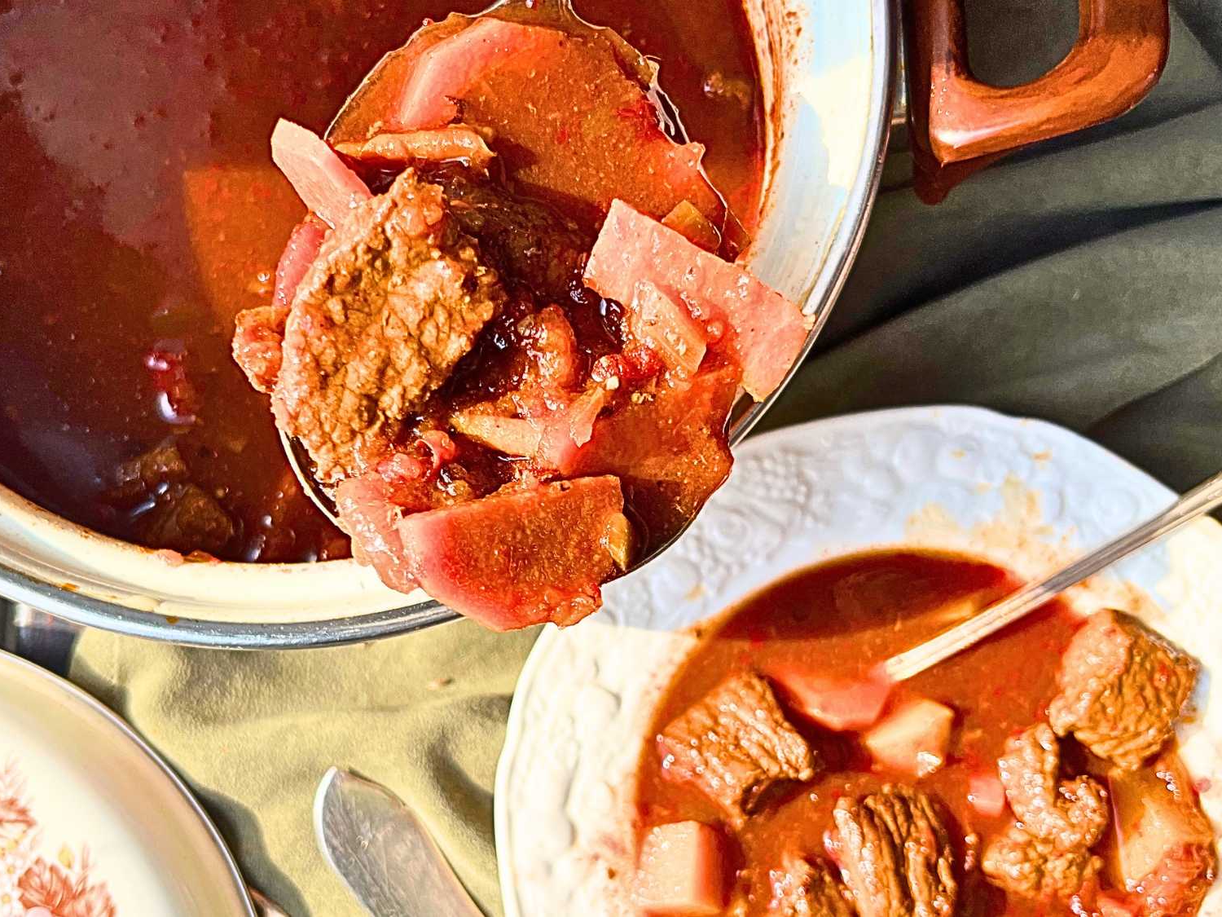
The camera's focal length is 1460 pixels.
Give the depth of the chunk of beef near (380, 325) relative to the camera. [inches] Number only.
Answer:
8.5
